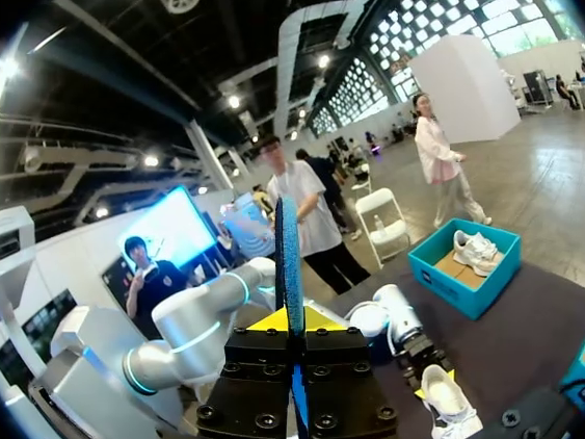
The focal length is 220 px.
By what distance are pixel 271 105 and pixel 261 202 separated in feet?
15.472

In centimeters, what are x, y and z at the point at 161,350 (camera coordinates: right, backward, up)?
(-27.5, -33.4, -26.7)

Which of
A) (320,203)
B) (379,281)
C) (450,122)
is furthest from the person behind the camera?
(450,122)

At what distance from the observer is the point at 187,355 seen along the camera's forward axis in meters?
0.319

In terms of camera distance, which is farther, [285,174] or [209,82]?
[209,82]

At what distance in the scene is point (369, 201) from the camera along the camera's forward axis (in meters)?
2.206

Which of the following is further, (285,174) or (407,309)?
(285,174)

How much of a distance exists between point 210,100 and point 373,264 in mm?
5596

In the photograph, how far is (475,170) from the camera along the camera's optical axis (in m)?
2.851

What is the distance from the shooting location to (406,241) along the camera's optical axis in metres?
2.185

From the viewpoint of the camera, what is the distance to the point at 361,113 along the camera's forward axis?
6.636 m

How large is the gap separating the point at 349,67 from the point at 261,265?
798.6 centimetres

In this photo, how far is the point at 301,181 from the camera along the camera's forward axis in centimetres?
159.9

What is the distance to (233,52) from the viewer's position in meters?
3.788

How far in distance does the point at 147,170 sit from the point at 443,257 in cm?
680.6

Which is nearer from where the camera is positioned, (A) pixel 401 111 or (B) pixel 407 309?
(B) pixel 407 309

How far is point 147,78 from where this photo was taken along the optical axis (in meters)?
3.049

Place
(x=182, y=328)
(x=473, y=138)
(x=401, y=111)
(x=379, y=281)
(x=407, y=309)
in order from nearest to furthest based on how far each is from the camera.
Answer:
(x=182, y=328)
(x=407, y=309)
(x=379, y=281)
(x=473, y=138)
(x=401, y=111)

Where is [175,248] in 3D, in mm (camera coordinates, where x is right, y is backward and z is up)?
(-1164, -1932, -274)

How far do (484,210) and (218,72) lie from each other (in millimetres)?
5836

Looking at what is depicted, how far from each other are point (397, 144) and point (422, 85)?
93.49 inches

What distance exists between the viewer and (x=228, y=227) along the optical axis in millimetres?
3457

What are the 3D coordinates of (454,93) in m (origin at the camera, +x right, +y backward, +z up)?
(3.987, -3.633, 3.205)
